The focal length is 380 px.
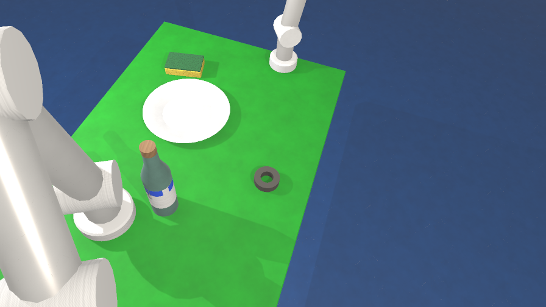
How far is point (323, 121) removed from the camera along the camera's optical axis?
1.089m

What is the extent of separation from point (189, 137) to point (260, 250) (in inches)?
13.75

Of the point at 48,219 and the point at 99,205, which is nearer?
the point at 48,219

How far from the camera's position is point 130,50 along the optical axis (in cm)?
243.9

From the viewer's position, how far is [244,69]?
1184 millimetres

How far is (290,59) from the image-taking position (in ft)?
3.861

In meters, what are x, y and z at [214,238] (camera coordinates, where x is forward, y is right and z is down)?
(0.861, -0.130, 0.190)

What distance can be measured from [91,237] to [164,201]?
0.174 meters

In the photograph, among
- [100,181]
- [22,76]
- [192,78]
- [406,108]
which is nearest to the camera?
[22,76]

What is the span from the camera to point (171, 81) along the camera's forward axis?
1102 mm

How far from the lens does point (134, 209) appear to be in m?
0.869

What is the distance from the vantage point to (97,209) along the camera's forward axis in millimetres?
756

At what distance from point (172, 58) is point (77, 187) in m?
0.596

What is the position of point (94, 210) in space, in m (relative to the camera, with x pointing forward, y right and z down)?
(0.771, -0.358, 0.114)

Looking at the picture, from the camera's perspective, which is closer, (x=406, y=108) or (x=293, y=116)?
(x=293, y=116)

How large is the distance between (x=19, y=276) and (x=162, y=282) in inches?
16.67

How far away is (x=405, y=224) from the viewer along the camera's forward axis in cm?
188.8

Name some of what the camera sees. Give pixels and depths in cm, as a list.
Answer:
- plate (186, 111): 106.3 cm
- sponge (184, 64): 113.1 cm
- bottle (157, 181): 76.4 cm
